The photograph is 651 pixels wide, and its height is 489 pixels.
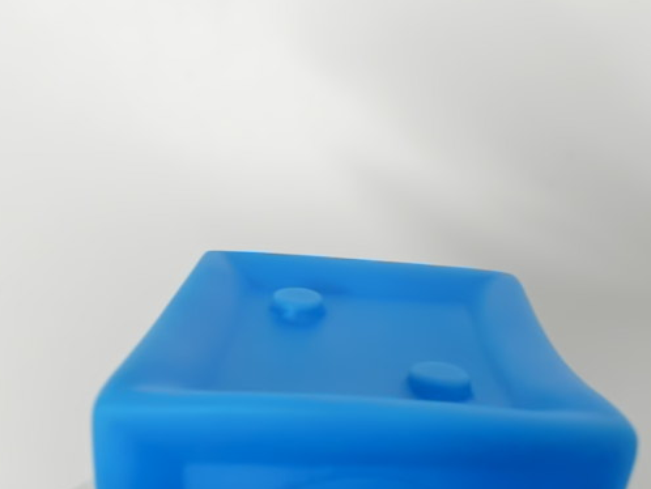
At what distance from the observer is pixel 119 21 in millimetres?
225

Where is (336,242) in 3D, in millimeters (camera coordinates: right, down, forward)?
(4, -1, 240)

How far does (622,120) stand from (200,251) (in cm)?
15.5

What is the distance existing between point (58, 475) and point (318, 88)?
0.184 metres

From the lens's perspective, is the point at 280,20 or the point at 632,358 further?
the point at 632,358

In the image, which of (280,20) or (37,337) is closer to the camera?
(280,20)

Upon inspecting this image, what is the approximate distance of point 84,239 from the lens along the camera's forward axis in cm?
24.5

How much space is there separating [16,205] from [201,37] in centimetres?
8.9

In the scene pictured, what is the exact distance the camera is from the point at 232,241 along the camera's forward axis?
0.242 m

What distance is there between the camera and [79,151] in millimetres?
237

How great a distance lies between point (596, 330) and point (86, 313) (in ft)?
0.626

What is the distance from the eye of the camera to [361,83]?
226mm

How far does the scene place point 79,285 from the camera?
0.820ft

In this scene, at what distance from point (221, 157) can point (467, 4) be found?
97 mm

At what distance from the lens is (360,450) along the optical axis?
6.9 centimetres

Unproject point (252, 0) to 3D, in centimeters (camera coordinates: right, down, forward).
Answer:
(-2.3, -7.9, 22.1)

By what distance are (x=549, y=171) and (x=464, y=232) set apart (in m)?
0.036

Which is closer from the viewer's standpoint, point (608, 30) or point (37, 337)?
point (608, 30)

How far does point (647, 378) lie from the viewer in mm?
248

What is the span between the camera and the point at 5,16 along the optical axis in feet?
0.745

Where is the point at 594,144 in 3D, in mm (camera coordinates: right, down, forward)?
(93, -35, 227)
